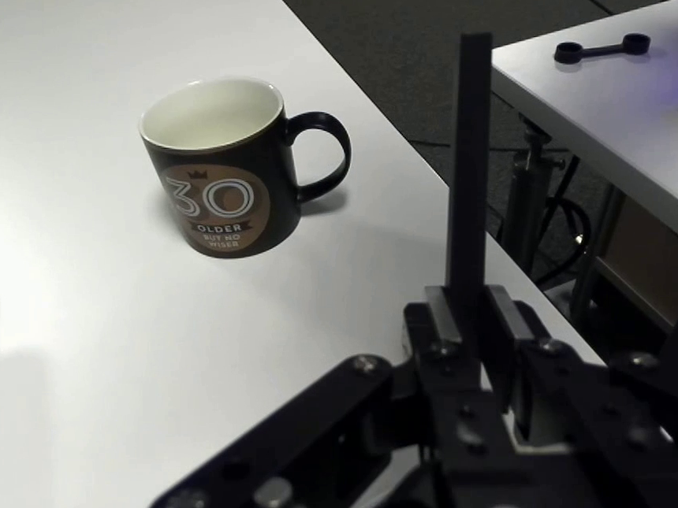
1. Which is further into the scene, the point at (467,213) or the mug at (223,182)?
the mug at (223,182)
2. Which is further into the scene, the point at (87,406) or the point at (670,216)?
the point at (670,216)
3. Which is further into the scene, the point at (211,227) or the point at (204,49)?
the point at (204,49)
